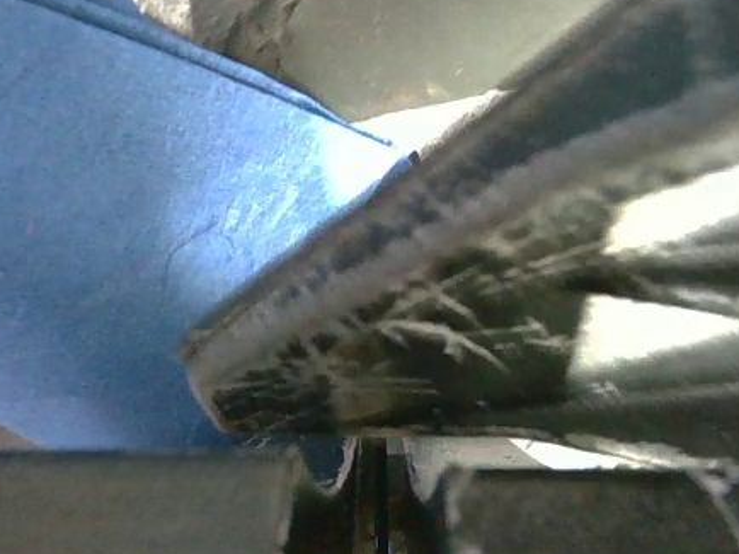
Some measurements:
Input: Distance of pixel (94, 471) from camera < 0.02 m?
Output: no
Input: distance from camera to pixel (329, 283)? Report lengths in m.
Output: Close to 0.045 m.
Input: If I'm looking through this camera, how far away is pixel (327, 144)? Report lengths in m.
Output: 0.089 m from the camera.
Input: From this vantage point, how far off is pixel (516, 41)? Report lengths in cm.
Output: Estimated at 7.7 cm.
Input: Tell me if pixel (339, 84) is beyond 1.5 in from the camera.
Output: yes
